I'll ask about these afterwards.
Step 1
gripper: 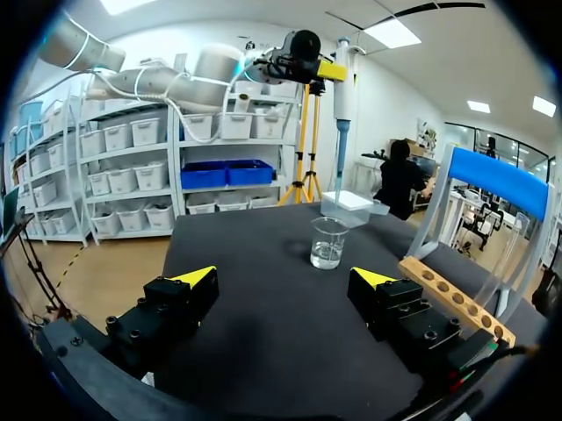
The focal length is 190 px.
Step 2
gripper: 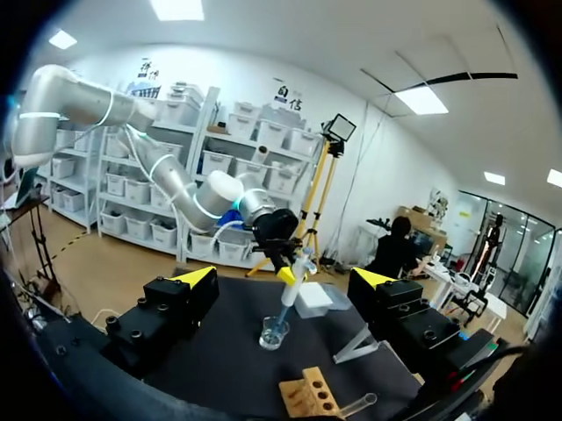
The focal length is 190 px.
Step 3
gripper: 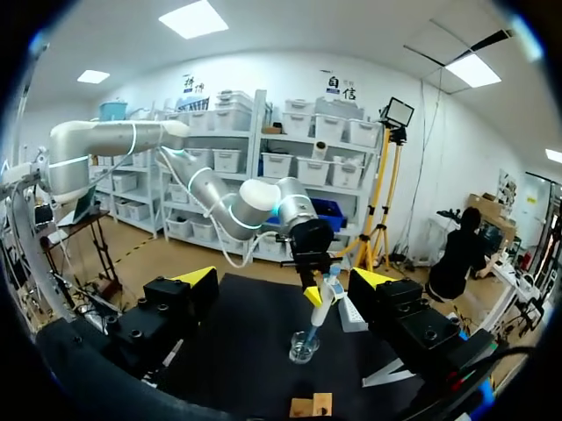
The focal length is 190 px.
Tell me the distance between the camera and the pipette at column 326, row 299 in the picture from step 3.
285 mm.
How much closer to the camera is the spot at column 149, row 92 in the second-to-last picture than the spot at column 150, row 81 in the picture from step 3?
464 mm.
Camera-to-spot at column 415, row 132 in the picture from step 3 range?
1836 mm.
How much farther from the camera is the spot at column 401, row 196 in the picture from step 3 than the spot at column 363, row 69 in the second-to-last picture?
482 mm.
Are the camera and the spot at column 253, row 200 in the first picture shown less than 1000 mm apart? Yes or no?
No.
